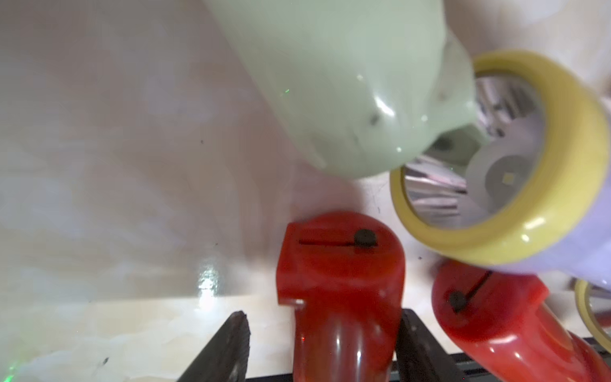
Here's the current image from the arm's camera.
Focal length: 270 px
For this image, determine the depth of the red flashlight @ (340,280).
~2.8 inches
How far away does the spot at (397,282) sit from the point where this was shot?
~2.8 inches
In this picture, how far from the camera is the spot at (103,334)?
~4.4 inches
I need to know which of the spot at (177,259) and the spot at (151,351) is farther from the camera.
the spot at (151,351)
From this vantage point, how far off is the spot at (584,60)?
~3.1 inches
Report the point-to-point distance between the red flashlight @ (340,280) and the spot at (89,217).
~3.0 inches
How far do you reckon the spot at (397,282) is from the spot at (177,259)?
~2.9 inches
